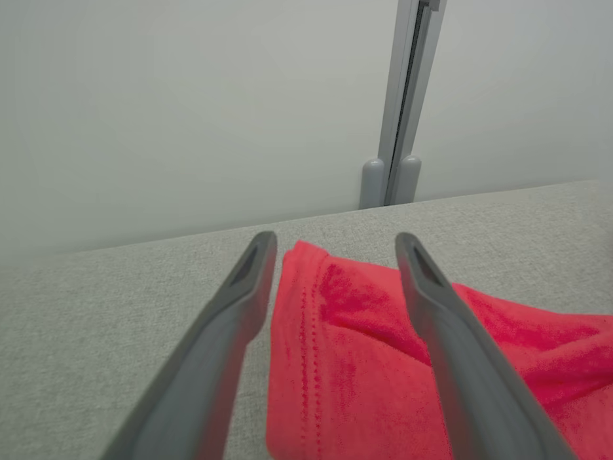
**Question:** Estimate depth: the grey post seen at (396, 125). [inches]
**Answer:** 20.0 in

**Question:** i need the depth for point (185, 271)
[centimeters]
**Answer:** 24.6 cm

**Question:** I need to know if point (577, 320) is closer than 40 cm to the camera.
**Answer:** yes

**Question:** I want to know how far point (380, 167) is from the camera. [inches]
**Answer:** 21.6 in

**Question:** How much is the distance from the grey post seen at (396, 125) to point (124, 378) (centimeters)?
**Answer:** 47.9 cm

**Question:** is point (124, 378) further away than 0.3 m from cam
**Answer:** no

